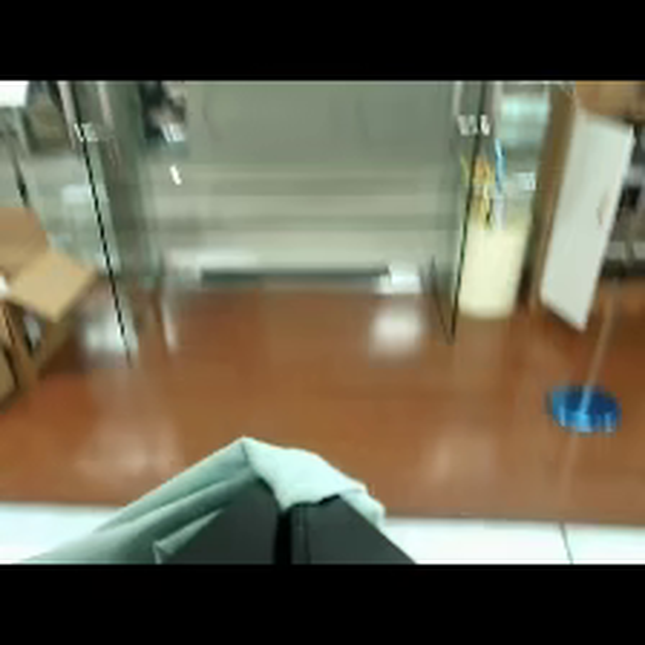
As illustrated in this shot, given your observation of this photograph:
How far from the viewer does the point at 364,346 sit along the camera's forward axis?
4.437 feet

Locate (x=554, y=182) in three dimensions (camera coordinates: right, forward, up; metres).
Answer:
(0.552, 1.332, 0.356)

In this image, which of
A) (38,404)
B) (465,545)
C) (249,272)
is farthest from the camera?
(249,272)

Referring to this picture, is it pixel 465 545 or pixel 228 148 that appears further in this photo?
pixel 228 148

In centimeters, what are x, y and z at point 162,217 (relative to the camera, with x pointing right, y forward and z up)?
(-27.1, 152.8, 32.9)

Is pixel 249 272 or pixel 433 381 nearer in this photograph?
pixel 433 381

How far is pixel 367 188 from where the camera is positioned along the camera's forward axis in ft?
4.807

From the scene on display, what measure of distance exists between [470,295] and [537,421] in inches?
15.85

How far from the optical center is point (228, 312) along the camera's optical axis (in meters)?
1.488

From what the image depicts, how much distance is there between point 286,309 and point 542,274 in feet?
1.850

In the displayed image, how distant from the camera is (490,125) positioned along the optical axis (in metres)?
1.303

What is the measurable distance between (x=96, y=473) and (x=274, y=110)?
0.833m

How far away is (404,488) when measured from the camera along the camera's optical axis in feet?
3.338

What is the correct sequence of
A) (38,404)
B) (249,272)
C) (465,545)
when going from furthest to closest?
(249,272) → (38,404) → (465,545)

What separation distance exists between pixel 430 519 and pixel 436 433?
200 millimetres

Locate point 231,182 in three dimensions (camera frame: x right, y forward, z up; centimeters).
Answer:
(-10.8, 148.1, 39.7)

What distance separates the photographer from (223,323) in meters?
1.447

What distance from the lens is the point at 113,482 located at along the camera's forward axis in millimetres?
1052

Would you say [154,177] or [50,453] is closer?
[50,453]

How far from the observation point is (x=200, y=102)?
4.598 feet

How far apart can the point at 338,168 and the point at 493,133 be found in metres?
0.327

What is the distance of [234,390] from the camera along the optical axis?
4.092 ft

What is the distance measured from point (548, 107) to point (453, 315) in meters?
0.446
